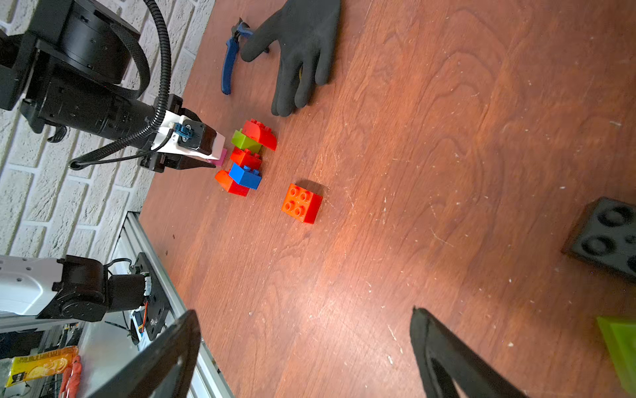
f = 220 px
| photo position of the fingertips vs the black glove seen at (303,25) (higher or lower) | lower |
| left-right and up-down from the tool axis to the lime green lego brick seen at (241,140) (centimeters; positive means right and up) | (-9.5, +1.2) |
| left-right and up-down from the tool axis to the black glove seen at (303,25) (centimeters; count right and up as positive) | (-0.7, +14.3) |
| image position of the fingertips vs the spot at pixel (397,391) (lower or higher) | higher |
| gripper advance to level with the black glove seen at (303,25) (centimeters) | 29.5 |
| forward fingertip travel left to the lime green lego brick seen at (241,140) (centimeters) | 25.3 |
